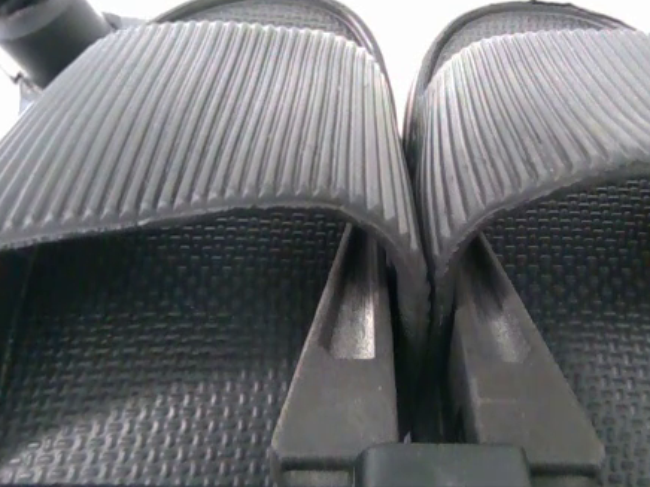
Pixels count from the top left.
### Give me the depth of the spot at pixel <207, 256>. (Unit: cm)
approx. 11.1 centimetres

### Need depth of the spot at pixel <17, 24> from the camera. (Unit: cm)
approx. 32.2 centimetres

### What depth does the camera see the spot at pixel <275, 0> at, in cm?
approx. 16.0 centimetres

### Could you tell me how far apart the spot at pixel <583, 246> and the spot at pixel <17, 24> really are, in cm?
approx. 35.9 centimetres

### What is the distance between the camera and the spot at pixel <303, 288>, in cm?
approx. 10.6 centimetres

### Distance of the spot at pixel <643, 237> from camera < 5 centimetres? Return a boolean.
false

